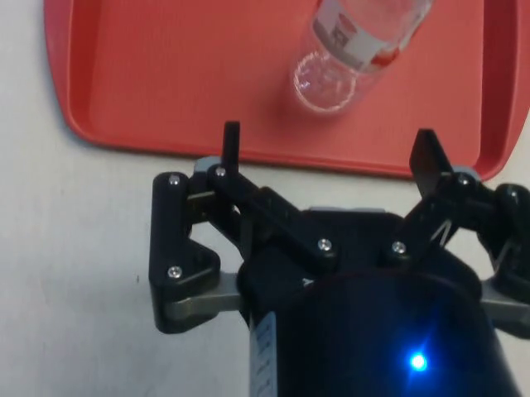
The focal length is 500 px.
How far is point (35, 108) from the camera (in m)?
0.39
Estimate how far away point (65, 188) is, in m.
0.38
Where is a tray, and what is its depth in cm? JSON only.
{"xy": [151, 74], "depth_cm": 39.6}
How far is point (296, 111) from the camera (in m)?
0.41
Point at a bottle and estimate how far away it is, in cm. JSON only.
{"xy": [356, 37], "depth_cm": 27.0}
